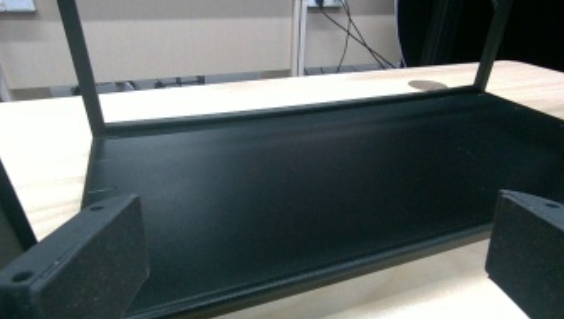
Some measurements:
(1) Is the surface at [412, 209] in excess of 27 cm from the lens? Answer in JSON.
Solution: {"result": false}
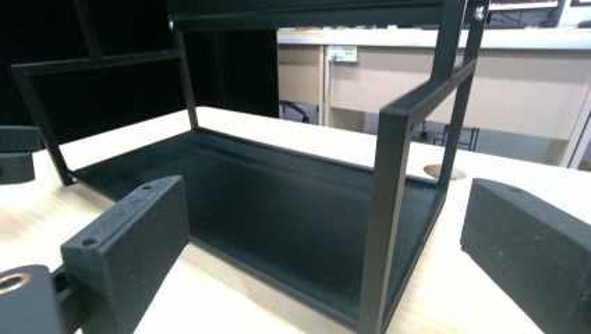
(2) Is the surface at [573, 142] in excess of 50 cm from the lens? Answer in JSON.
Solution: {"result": true}
